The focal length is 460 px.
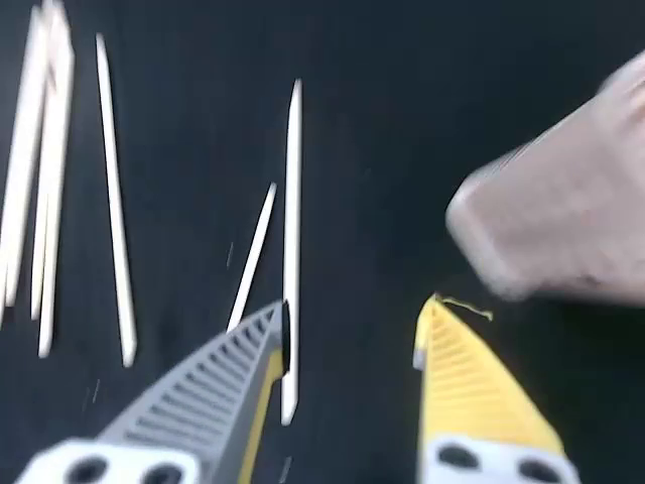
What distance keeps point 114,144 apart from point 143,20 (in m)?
0.08

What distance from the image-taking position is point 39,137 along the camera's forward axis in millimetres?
274

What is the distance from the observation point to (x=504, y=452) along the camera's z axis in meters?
0.07

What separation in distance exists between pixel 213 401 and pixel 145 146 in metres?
0.21

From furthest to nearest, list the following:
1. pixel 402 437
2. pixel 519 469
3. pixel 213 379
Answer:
1. pixel 402 437
2. pixel 213 379
3. pixel 519 469

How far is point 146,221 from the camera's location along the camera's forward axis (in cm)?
26.8

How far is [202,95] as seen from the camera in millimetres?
273

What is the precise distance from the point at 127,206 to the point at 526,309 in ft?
0.77

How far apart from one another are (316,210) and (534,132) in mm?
133

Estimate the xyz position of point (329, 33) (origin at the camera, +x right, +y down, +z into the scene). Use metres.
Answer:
(0.010, -0.120, 0.274)

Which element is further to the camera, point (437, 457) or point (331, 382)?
point (331, 382)

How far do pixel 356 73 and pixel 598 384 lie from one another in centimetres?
22.4

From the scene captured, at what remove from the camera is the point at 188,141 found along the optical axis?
0.888 feet

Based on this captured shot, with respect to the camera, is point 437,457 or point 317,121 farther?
point 317,121

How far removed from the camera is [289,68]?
272mm

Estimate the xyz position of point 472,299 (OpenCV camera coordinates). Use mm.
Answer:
(91, 36, 260)

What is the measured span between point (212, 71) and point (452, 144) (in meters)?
0.15

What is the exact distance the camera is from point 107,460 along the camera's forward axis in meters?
0.07

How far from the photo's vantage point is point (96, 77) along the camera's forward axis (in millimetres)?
275

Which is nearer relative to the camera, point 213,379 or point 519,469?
point 519,469

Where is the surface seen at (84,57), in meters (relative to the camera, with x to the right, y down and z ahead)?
(-0.137, -0.107, 0.277)

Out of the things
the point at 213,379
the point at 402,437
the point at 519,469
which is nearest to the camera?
the point at 519,469

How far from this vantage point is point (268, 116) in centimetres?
27.0
